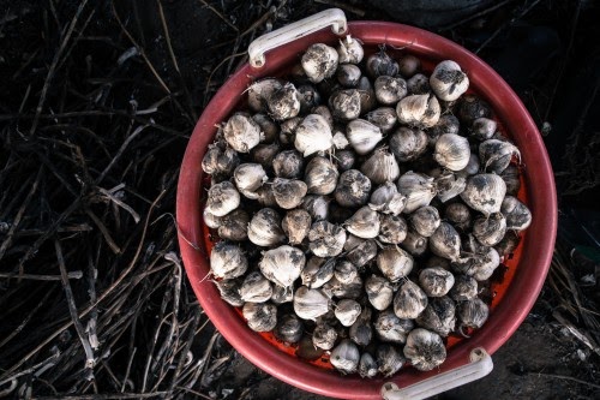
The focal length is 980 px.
the garlic bulb seen at (419, 111), width
Use a full sentence. To grasp the garlic bulb seen at (419, 111), the gripper must open about 2.0 in.
Determine the length of the plastic handle grip seen at (295, 34). Use a full sentence. Taking its longest dimension, the plastic handle grip seen at (295, 34) measures about 4.7 in.
Tell me how far into the scene the pile of garlic seen at (363, 209) sits, measured from the camera. Use a full sentence. The pile of garlic seen at (363, 209) lies at roughly 44.1 in from the camera.
Could a parallel gripper set to 11 in close around the pile of garlic seen at (363, 209)? Yes or no? no
